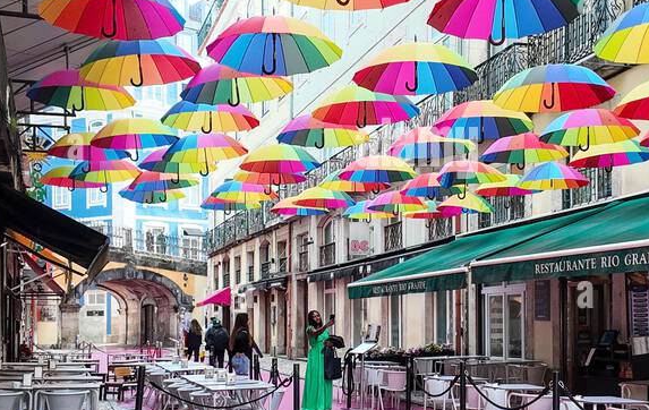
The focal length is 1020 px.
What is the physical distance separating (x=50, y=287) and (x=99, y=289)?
3501cm

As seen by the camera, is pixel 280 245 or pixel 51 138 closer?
pixel 51 138

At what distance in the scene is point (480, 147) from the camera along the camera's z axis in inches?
859

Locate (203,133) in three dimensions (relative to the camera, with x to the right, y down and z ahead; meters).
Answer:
(-2.00, -1.20, 17.36)

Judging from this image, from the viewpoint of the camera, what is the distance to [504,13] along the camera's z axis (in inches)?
426

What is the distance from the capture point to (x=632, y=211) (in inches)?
552

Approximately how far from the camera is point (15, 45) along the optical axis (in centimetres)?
1825

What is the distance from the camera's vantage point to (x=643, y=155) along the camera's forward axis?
14.7 m

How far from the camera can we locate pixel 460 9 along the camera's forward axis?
1094cm

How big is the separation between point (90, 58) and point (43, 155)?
31.6 ft

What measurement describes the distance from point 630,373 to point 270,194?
8864 millimetres

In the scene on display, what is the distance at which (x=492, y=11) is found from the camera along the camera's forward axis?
35.5 ft

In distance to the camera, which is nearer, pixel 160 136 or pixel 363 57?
pixel 160 136

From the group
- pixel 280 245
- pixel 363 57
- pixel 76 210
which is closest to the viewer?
pixel 363 57

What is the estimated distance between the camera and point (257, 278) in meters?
47.3

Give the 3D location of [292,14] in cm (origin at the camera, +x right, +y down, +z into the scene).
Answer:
(-124, -775, 4180)

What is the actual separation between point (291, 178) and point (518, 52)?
520 centimetres

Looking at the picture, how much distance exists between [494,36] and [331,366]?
9.40 metres

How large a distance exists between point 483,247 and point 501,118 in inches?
177

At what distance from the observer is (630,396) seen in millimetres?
13684

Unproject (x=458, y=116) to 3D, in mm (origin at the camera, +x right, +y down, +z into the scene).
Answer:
(1865, -1237, 14104)

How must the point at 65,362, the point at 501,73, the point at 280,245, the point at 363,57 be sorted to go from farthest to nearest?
the point at 280,245, the point at 363,57, the point at 65,362, the point at 501,73

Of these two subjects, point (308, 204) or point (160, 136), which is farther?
point (308, 204)
